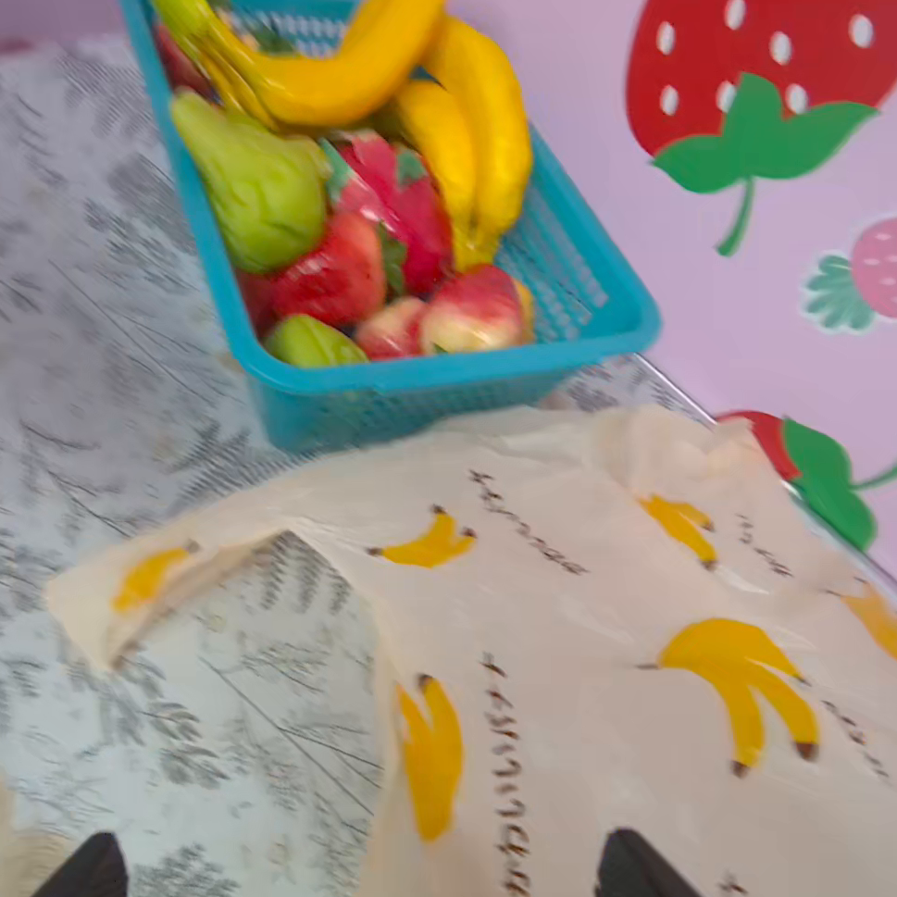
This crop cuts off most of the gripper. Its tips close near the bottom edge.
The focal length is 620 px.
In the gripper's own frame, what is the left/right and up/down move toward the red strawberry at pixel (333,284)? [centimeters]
To line the gripper up with the red strawberry at pixel (333,284) in its own frame, it should move 1.3 centimeters left and 3.6 centimeters up.

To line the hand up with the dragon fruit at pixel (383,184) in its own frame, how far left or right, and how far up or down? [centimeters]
The sideways and vertical offset from the gripper's axis to the dragon fruit at pixel (383,184) is 1.8 centimeters right and 8.5 centimeters up.

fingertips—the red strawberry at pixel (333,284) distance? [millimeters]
323 millimeters from the fingertips.

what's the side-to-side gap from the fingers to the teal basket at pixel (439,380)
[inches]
Something like 1.6 inches right.

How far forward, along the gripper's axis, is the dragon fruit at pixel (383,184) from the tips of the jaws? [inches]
14.7 inches ahead.

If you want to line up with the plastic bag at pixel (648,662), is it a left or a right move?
That's right.

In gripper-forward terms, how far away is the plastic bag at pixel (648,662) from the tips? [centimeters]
The plastic bag at pixel (648,662) is 13.2 centimeters ahead.

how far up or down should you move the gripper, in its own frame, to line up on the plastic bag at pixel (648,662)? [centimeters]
In the tool frame, the vertical correction needed to align with the plastic bag at pixel (648,662) is 7.2 centimeters down.

